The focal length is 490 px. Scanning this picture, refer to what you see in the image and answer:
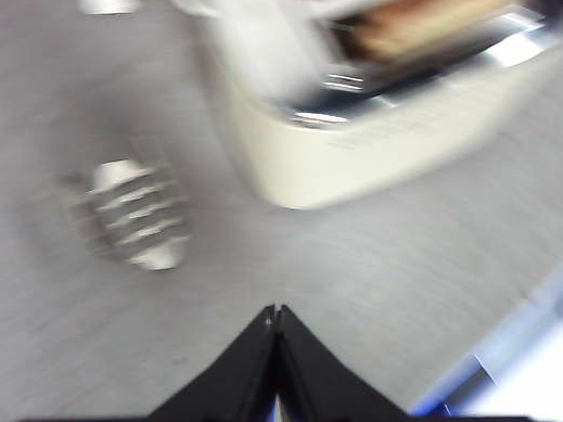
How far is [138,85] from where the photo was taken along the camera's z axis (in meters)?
0.512

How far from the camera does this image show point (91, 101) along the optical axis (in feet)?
1.649

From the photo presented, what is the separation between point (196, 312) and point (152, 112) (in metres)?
0.210

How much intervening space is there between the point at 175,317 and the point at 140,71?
0.853ft

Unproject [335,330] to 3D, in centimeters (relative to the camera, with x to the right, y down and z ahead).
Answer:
(4.8, 10.6, 43.6)

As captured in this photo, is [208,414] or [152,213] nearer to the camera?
[208,414]

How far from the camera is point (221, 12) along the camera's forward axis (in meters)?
0.323

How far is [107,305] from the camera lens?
1.423 feet

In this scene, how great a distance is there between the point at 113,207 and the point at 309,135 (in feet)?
0.776

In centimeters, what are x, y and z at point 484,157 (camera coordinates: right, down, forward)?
(20.4, -5.3, 50.1)

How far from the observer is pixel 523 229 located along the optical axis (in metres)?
0.478

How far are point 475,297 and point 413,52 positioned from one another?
0.244m

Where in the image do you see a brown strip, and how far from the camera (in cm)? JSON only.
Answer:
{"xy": [442, 11], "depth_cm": 31.9}

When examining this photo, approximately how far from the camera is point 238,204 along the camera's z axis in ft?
1.548

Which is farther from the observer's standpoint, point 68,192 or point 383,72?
point 68,192

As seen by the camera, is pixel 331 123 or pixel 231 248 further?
pixel 231 248

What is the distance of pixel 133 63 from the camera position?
1.707 feet

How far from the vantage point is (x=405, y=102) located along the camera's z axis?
0.310 m
